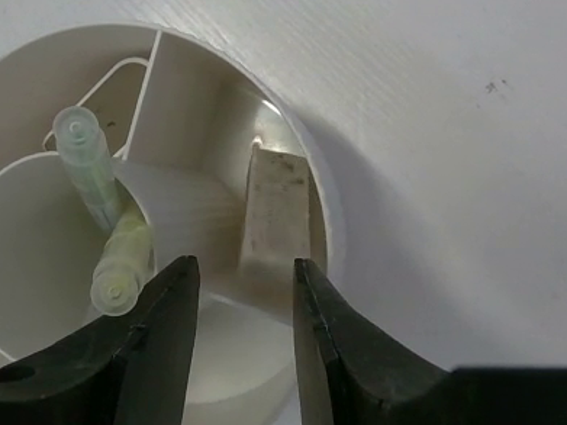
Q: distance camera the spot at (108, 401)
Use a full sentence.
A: Relative to the camera, the spot at (108, 401) sits at a depth of 6.6 centimeters.
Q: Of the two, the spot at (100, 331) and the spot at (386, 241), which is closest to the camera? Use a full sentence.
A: Measured from the camera, the closer of the spot at (100, 331) and the spot at (386, 241) is the spot at (100, 331).
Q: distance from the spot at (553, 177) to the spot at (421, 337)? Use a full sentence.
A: The spot at (553, 177) and the spot at (421, 337) sit about 8.7 centimeters from each other.
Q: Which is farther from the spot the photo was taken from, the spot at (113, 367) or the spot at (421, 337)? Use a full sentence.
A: Of the spot at (113, 367) and the spot at (421, 337), the more remote from the camera is the spot at (421, 337).
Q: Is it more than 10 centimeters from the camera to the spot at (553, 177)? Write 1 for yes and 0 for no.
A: 1
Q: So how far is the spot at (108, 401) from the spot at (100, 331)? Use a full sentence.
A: The distance separating the spot at (108, 401) and the spot at (100, 331) is roughly 2.8 centimeters.
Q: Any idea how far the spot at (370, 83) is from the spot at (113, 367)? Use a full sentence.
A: The real-world distance between the spot at (370, 83) and the spot at (113, 367) is approximately 20.2 centimeters.
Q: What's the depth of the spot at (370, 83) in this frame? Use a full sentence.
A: The spot at (370, 83) lies at roughly 25.2 centimeters from the camera.
